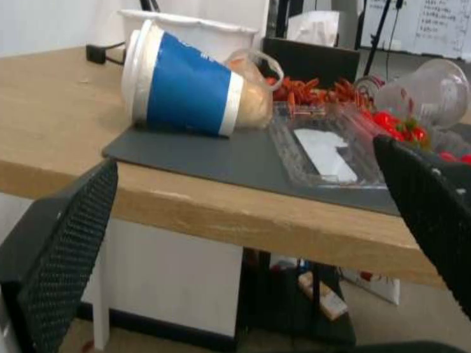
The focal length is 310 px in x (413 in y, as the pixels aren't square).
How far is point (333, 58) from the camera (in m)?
0.703
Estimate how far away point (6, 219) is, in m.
1.043
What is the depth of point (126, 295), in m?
1.044
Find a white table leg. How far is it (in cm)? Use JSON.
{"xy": [102, 302], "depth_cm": 96.5}
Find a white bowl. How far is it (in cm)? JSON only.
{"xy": [218, 39], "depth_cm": 41.2}
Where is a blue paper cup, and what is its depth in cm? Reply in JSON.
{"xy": [176, 87], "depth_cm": 31.8}
